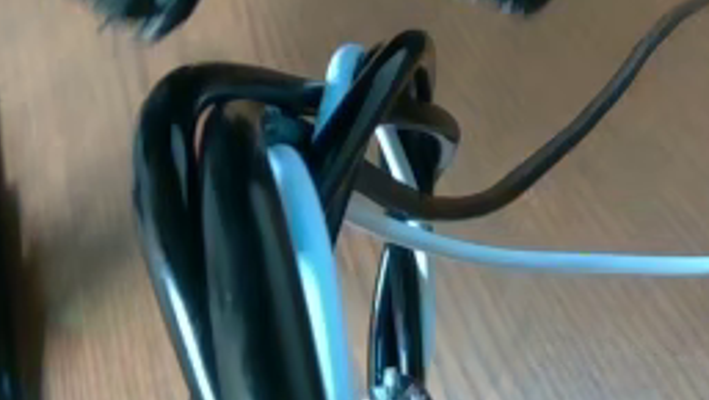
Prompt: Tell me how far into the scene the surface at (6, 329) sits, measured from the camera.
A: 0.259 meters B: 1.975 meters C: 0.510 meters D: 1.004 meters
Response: C: 0.510 meters

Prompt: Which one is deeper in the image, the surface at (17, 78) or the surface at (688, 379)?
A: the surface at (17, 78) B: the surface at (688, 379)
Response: A: the surface at (17, 78)

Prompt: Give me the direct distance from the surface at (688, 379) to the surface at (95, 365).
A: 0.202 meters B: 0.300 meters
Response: B: 0.300 meters

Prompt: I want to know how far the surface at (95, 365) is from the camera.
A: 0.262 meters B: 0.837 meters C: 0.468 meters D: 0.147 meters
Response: C: 0.468 meters

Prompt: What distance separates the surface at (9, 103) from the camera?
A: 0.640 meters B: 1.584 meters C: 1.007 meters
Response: A: 0.640 meters

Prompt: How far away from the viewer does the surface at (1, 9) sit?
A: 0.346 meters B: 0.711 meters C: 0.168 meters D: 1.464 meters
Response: B: 0.711 meters

